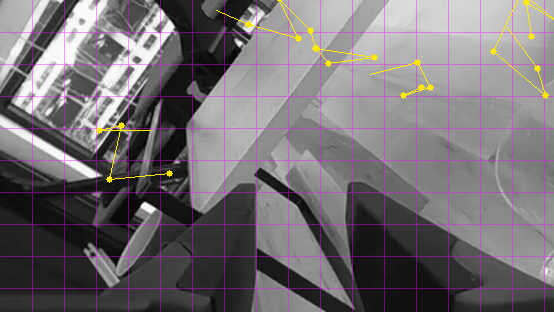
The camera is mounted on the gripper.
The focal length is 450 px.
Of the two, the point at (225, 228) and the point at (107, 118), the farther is the point at (107, 118).
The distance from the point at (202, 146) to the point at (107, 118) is 344.5 cm.
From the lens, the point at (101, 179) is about 77.3 cm away.
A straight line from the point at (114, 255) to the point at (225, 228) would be 78.4 cm long.
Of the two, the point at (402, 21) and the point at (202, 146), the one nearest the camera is the point at (202, 146).
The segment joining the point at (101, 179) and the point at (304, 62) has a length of 61.8 cm.
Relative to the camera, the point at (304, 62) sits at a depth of 25.1 cm.
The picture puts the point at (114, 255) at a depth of 79.5 cm.
